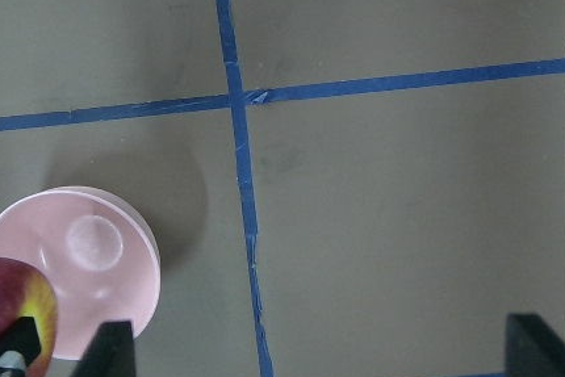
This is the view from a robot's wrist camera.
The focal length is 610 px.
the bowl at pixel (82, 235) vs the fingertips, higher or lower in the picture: higher
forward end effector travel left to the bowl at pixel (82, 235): 283 mm
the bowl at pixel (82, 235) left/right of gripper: left
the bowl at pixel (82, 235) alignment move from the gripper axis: left 154 mm and down 63 mm
